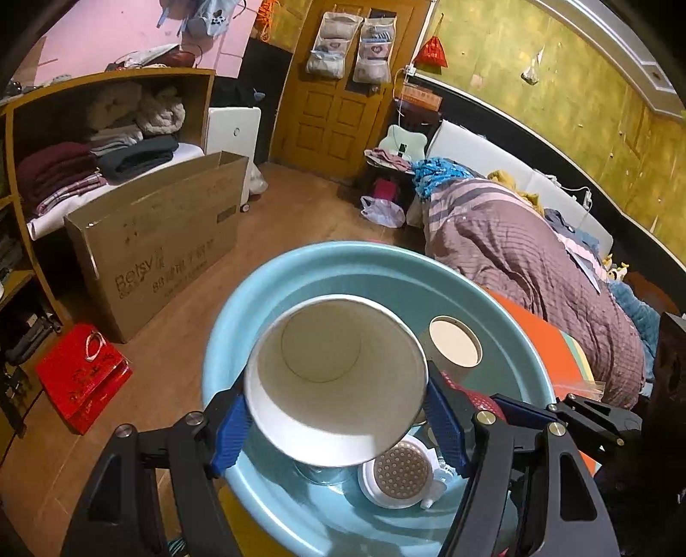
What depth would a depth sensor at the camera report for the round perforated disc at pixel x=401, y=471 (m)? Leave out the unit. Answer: 0.16
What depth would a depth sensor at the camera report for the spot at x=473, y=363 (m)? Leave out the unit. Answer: 0.18
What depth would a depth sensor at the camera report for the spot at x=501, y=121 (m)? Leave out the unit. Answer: 1.55
